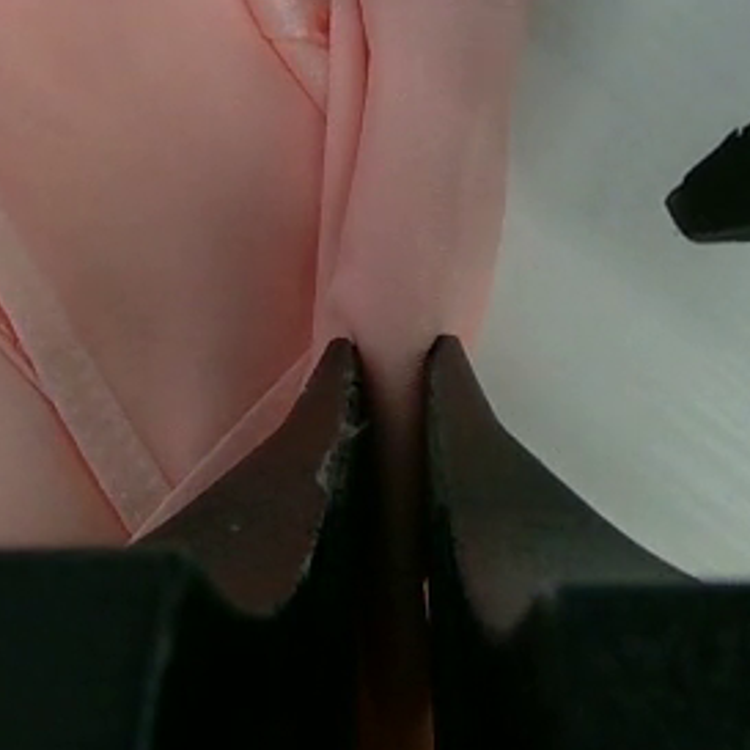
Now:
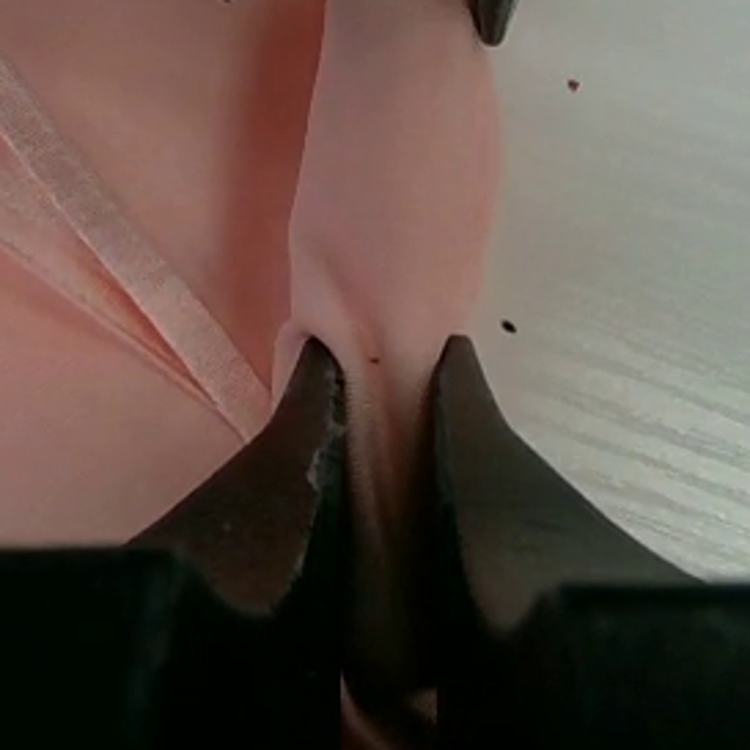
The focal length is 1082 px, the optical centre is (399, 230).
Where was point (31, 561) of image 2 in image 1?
on the gripper
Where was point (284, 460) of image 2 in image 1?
on the gripper
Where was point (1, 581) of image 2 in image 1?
on the gripper
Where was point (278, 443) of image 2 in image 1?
on the gripper
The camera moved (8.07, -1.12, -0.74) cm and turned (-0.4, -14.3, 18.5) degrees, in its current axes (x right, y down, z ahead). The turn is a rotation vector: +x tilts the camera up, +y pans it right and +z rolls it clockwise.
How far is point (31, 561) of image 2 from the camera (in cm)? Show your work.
Match in image 1: it moves with the camera, so can't triangulate
Depth by eye ~ 3.6 cm
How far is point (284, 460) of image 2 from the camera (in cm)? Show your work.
Match in image 1: it moves with the camera, so can't triangulate
Depth by eye ~ 10.3 cm
